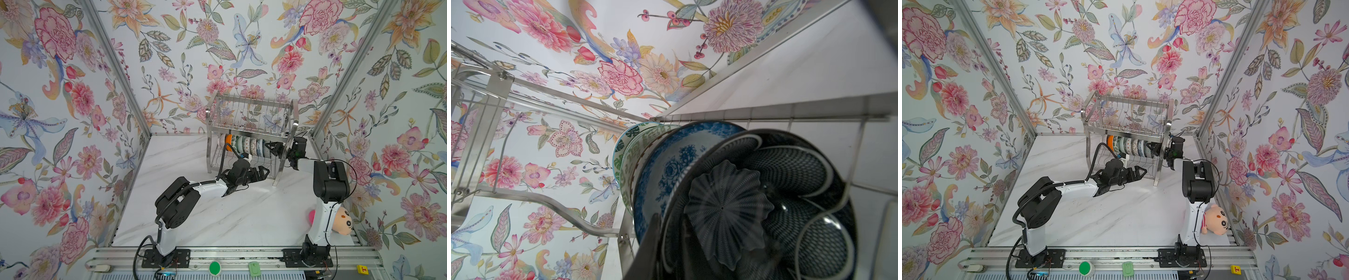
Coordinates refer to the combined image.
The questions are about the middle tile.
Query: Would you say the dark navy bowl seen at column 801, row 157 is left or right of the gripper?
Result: right
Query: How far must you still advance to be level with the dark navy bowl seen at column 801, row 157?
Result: 13 millimeters
